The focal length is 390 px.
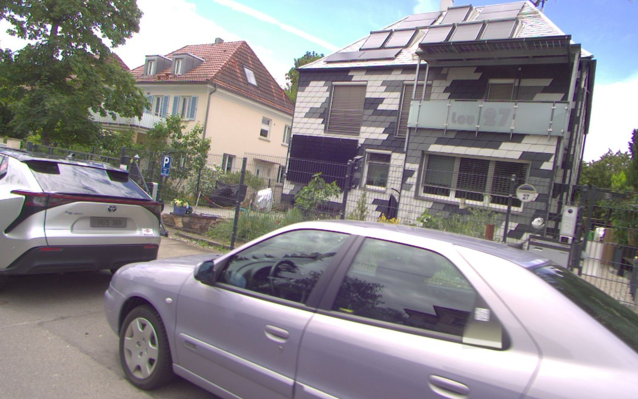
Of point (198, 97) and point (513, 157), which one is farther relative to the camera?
point (198, 97)

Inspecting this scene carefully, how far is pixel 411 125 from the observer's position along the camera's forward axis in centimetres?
1365

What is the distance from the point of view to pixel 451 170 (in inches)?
520

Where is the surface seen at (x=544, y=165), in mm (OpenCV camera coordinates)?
(6720, -986, 11235)

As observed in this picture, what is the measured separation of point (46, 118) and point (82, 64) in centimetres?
280

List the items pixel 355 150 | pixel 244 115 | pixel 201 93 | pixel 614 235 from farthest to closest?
pixel 244 115
pixel 201 93
pixel 355 150
pixel 614 235

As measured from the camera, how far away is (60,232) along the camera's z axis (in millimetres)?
4319

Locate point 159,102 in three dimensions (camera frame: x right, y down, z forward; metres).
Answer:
(-10.11, -5.98, 25.44)

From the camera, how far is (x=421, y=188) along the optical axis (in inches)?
541

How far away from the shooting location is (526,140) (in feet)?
38.0

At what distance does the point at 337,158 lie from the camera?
16937 mm

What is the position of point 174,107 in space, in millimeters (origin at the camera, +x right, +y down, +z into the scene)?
(-8800, -5403, 24292)

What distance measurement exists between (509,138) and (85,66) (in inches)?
644

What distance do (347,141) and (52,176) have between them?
13.0 metres

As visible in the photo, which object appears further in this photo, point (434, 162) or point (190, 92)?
point (190, 92)

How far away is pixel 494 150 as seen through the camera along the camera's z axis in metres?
12.1

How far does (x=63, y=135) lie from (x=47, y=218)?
52.9ft

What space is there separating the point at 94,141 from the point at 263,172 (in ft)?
36.8

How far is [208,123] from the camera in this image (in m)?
23.1

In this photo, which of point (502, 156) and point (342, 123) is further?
point (342, 123)

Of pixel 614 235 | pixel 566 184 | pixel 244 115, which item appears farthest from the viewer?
pixel 244 115

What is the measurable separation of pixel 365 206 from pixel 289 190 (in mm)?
5542

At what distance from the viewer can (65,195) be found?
4.43 m
